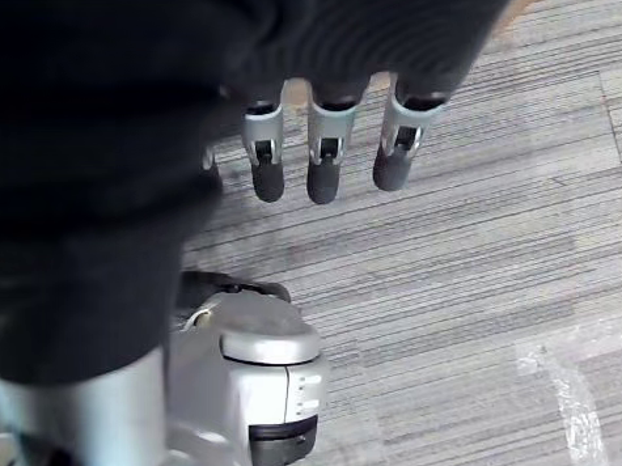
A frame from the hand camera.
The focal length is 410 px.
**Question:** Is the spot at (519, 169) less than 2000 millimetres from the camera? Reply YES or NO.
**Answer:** YES.

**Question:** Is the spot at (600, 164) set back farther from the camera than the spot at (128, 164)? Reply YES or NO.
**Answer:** YES.

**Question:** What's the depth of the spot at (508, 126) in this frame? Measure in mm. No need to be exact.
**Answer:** 666

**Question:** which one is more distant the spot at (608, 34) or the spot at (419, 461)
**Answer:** spot at (608, 34)

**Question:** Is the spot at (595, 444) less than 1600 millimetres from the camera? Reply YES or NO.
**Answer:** YES.

